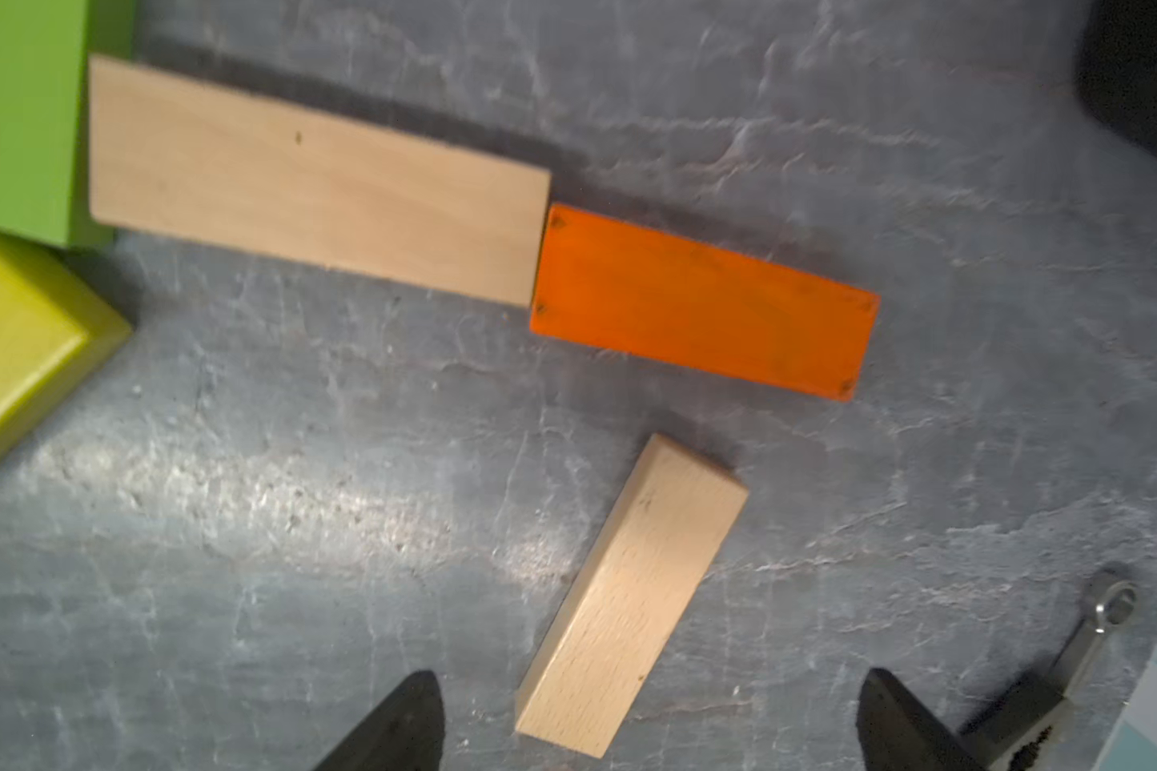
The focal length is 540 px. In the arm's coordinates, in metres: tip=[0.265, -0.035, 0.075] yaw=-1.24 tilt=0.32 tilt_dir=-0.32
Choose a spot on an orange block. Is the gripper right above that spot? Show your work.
Orange block: at (640, 291)
Where the gripper would land: (614, 560)
Offset right in the picture ~ 0.008 m
Offset up in the picture ~ 0.068 m
Picture right, in the arm's axes = (cos(yaw), sin(yaw)) = (cos(-1.24), sin(-1.24)) = (0.325, -0.946)
Picture up, in the arm's axes = (-sin(yaw), cos(yaw)) = (0.946, 0.325)
Move = offset right * picture right + offset up * picture up = 0.008 * (0.325, -0.946) + 0.068 * (0.946, 0.325) = (0.067, 0.015) m
New position = tip + move = (0.265, -0.035) + (0.067, 0.015) = (0.332, -0.020) m
Distance to move = sqrt(0.067**2 + 0.015**2) = 0.069 m
Lined up (within 0.02 m)? 0.069 >= 0.02, so no
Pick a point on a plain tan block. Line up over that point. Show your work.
Plain tan block: at (676, 508)
Where the gripper would land: (614, 560)
Offset right in the picture ~ 0.018 m
Offset up in the picture ~ 0.014 m
Picture right, in the arm's axes = (cos(yaw), sin(yaw)) = (cos(-1.24), sin(-1.24)) = (0.325, -0.946)
Picture up, in the arm's axes = (-sin(yaw), cos(yaw)) = (0.946, 0.325)
Move = offset right * picture right + offset up * picture up = 0.018 * (0.325, -0.946) + 0.014 * (0.946, 0.325) = (0.019, -0.012) m
New position = tip + move = (0.265, -0.035) + (0.019, -0.012) = (0.284, -0.047) m
Distance to move = sqrt(0.019**2 + (-0.012)**2) = 0.022 m
Lined up already (within 0.02 m)? 0.022 >= 0.02, so no
